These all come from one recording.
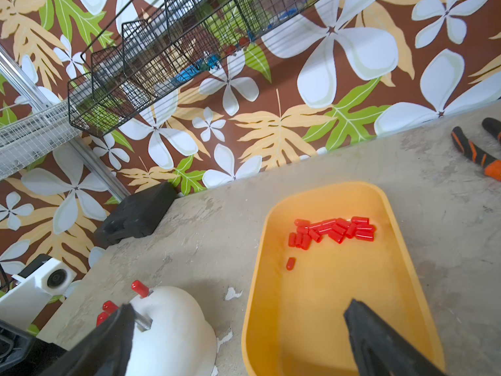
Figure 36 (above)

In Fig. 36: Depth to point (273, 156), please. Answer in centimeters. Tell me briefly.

Looking through the camera, point (273, 156) is about 61.9 centimetres away.

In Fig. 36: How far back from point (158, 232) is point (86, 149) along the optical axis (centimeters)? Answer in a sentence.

Compared with point (158, 232), point (86, 149) is farther from the lens by 12.6 centimetres.

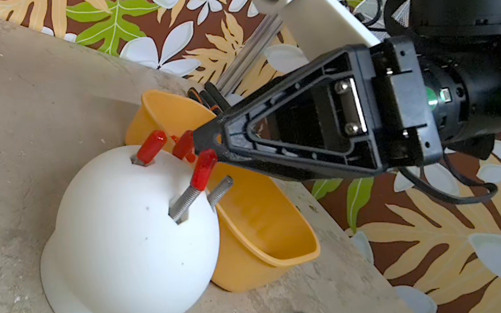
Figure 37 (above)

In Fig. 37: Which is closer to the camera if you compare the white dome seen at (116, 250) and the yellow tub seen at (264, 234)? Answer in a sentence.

Out of the white dome seen at (116, 250) and the yellow tub seen at (264, 234), closest to the camera is the white dome.

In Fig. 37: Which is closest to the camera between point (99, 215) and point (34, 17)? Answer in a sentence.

When point (99, 215) and point (34, 17) are compared by distance to the camera, the closer is point (99, 215).

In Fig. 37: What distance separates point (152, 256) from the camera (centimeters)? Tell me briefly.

Point (152, 256) lies at roughly 23.8 centimetres from the camera.

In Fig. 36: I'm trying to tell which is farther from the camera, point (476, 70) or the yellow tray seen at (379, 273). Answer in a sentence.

From the camera's viewpoint, the farther of point (476, 70) and the yellow tray seen at (379, 273) is point (476, 70).

